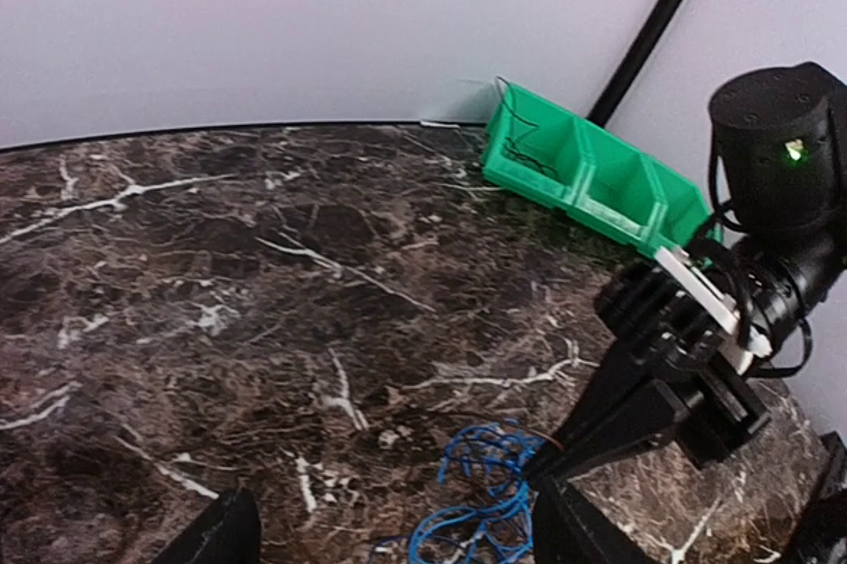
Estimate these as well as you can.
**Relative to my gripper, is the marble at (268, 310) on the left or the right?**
left

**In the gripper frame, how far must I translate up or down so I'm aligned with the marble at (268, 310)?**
down by 10.3cm

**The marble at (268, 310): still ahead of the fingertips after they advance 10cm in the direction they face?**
yes

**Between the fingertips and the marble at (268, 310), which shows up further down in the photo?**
the fingertips

